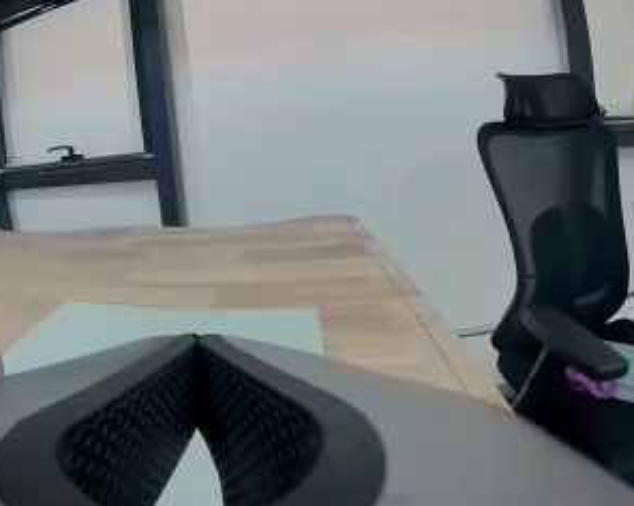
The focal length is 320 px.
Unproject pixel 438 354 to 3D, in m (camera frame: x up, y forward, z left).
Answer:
(-0.112, 0.373, -0.134)

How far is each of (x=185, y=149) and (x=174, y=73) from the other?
0.279m

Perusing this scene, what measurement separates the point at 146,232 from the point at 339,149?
0.699m

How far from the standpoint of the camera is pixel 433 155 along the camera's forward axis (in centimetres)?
115.7

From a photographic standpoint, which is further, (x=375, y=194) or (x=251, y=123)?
(x=375, y=194)

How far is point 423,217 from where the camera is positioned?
1.235 metres

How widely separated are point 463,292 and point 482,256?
16.1 cm

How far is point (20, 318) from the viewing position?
1.192 feet

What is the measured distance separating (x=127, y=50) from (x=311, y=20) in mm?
677

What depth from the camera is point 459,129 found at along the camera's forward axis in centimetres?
113.5

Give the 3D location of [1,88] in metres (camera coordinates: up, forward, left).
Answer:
(0.645, 0.799, 1.289)

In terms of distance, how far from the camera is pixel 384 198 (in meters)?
1.191

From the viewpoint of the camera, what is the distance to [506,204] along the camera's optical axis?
0.805 m

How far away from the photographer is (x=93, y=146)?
975 millimetres

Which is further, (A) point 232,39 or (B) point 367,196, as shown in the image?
(B) point 367,196

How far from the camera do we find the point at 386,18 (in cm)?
96.3

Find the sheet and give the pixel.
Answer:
(165,329)
